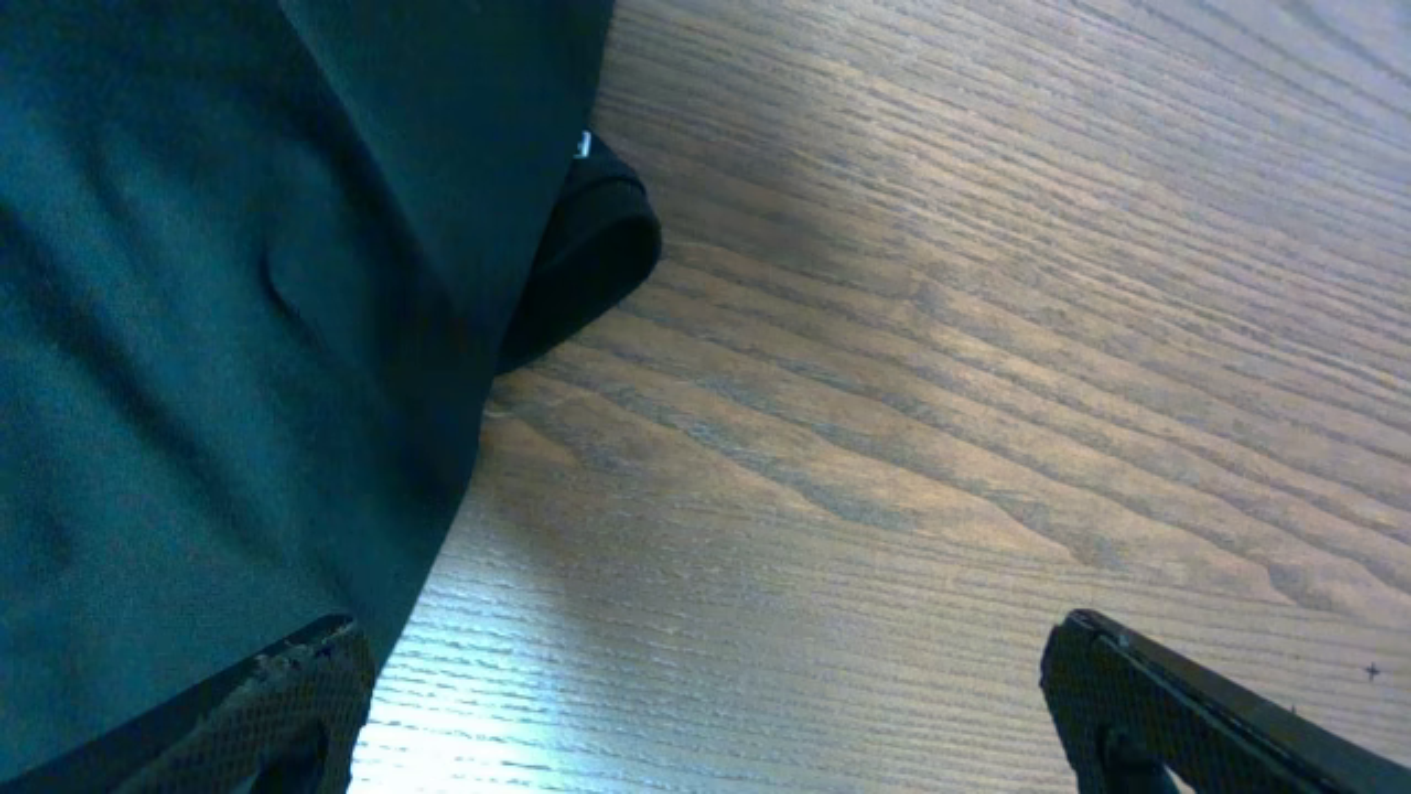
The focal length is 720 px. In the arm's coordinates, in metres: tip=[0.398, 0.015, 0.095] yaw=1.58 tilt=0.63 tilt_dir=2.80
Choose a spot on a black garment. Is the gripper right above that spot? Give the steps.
Black garment: pixel (287, 162)
Going straight down, the gripper lands at: (611, 568)
Gap right in the image ≈ -0.079 m
Gap up in the image ≈ 0.092 m
Image right, in the arm's axes = (cos(yaw), sin(yaw)) = (cos(1.58), sin(1.58)) = (-0.009, 1.000)
Image up, in the arm's axes = (-sin(yaw), cos(yaw)) = (-1.000, -0.009)
Move = gap right · image right + gap up · image up = -0.079 · (-0.009, 1.000) + 0.092 · (-1.000, -0.009) = (-0.091, -0.080) m
New position = tip + move = (0.398, 0.015) + (-0.091, -0.080) = (0.307, -0.065) m
Distance to move = √((-0.091)² + (-0.080)²) = 0.121 m
Lined up (within 0.02 m)? 0.121 ≥ 0.02, so no
